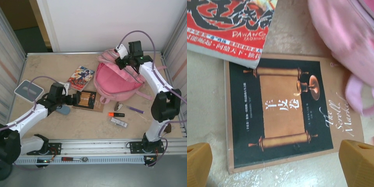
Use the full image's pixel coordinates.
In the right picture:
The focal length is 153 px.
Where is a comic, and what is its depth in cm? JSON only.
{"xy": [215, 23], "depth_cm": 19.0}
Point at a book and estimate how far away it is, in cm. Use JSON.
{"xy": [290, 113], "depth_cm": 20.4}
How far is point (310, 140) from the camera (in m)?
0.207
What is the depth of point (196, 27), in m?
0.182
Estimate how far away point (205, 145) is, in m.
0.088
